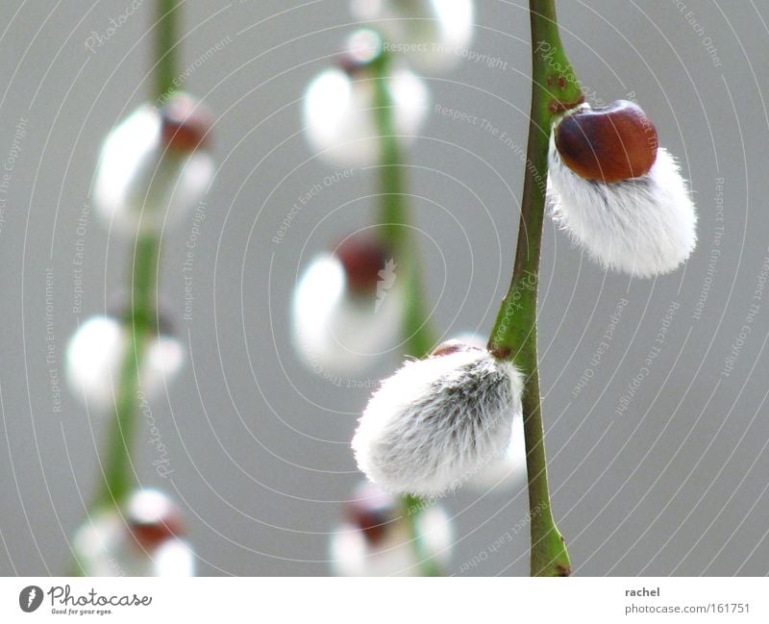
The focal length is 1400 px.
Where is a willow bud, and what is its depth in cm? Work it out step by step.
Position in the image: (620, 191)
Edges: (572, 111), (668, 270)
Size in the image = √((668 − 572)² + (270 − 111)²) = 186 px
Real size ≈ 1.3 cm
Distance from the camera = focal length × real size ÷ size in the image = 1400 × 1.3 ÷ 186 = 9.8 cm
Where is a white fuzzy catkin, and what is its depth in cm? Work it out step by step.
Position in the image: (437, 422)
Edges: (362, 470), (518, 372)
Size in the image = √((518 − 362)² + (470 − 372)²) = 184 px
Real size ≈ 1.3 cm
Distance from the camera = focal length × real size ÷ size in the image = 1400 × 1.3 ÷ 184 = 9.9 cm
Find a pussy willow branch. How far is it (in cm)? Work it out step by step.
Position in the image: (404, 260)
Edges: (384, 52), (431, 575)
Size in the image = √((431 − 384)² + (575 − 52)²) = 525 px
Real size ≈ 4.9 cm
Distance from the camera = focal length × real size ÷ size in the image = 1400 × 4.9 ÷ 525 = 13.1 cm
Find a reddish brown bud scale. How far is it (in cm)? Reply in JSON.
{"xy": [607, 142], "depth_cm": 9.8}
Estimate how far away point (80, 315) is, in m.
0.132
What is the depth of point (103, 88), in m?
0.136
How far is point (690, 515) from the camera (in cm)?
14.4
